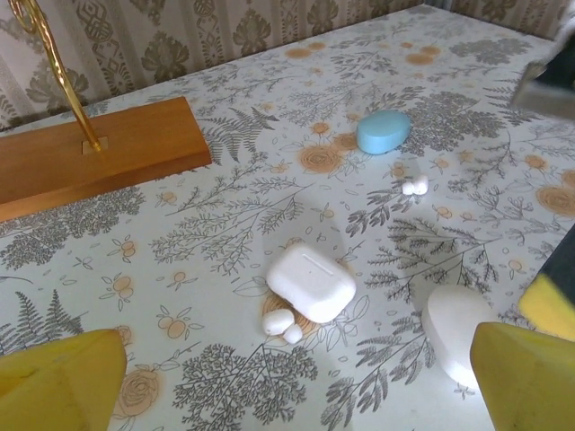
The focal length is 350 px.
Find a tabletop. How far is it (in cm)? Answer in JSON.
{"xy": [181, 225], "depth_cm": 30.0}
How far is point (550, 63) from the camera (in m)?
0.154
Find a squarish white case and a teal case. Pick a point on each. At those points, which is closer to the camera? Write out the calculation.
Squarish white case: at (310, 283), depth ≈ 23.3 cm
Teal case: at (384, 132), depth ≈ 34.6 cm
Depths: 23.3 < 34.6
Closer to the camera: squarish white case
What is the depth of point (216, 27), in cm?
50.5
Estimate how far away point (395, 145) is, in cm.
35.9
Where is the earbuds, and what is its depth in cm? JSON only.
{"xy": [280, 324], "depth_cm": 22.3}
